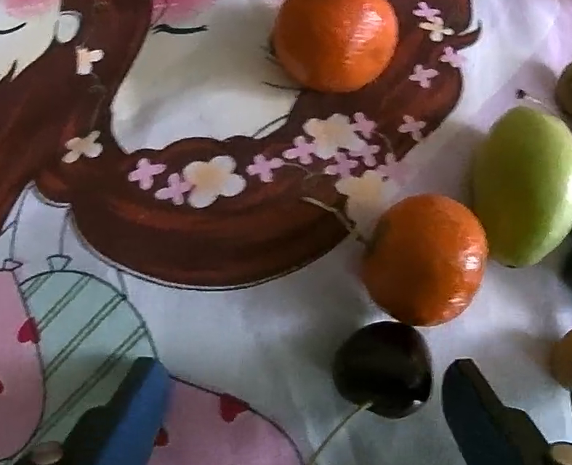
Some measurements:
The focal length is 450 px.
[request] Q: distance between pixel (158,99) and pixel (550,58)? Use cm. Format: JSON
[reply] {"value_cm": 17}
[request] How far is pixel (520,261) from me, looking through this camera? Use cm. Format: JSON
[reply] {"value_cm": 13}
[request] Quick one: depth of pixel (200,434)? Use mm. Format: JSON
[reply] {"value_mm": 116}
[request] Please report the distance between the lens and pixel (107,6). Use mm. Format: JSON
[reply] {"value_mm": 143}
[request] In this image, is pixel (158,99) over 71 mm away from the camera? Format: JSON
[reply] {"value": true}
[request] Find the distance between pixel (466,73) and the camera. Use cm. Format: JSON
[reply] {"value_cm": 16}
